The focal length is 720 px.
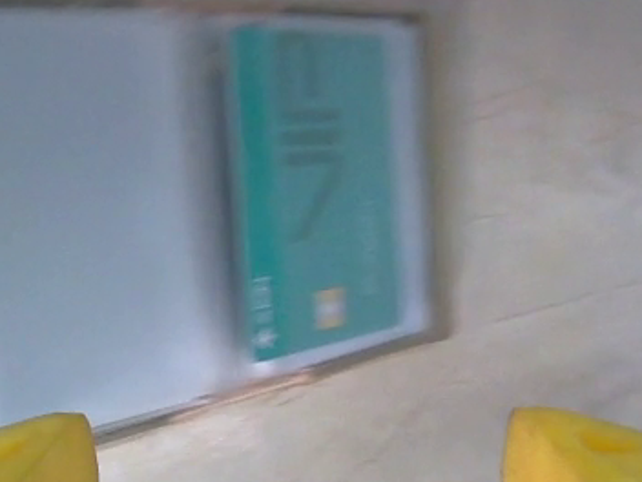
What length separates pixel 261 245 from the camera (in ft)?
0.61

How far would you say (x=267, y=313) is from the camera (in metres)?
0.19

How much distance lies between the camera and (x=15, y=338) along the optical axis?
15.9cm

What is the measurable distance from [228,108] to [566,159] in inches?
6.18

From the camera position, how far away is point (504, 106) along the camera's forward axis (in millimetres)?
257

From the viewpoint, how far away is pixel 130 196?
0.17 meters

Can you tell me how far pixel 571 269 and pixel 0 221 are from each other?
0.709 ft

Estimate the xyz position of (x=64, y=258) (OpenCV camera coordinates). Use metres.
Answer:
(-0.059, 0.004, 0.164)

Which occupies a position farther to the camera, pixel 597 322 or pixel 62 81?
pixel 597 322

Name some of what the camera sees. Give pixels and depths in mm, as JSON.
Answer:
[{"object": "pocketed teal card", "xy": [320, 194], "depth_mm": 196}, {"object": "holder", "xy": [48, 210], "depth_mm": 161}]

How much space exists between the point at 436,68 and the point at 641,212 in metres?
0.14

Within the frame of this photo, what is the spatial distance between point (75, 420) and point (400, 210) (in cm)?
14.2

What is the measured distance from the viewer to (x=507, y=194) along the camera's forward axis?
10.29 inches

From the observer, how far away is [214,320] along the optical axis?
186 millimetres

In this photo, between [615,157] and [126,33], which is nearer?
[126,33]

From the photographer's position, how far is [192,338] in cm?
18.3

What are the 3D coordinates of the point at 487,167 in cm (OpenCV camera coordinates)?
(5.9, -2.6, 25.4)

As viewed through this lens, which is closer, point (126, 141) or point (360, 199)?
point (126, 141)
